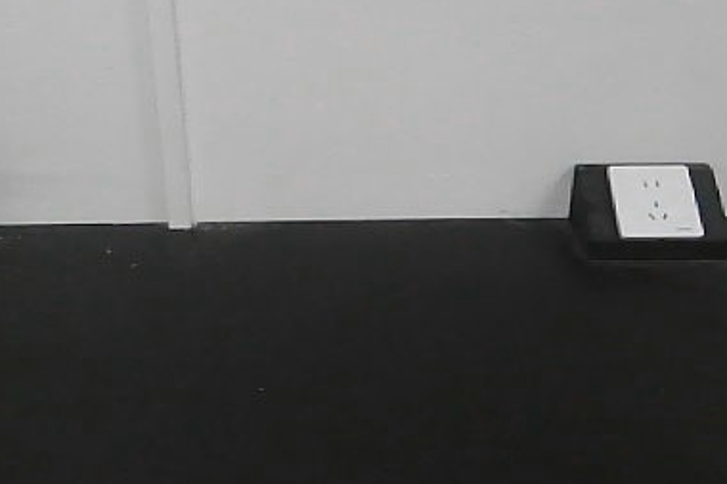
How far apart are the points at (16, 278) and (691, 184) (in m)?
0.712
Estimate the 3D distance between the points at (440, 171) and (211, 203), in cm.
25.7
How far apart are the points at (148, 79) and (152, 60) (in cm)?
2.5
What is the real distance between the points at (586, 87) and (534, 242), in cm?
17.5
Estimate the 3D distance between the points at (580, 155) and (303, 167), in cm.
30.2
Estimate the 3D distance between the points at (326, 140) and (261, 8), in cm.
16.0
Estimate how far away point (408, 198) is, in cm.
104.4
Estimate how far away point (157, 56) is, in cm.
95.7
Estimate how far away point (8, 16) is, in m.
0.957
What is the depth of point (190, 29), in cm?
95.6
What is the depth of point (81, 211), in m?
1.052
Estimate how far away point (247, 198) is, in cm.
104.5
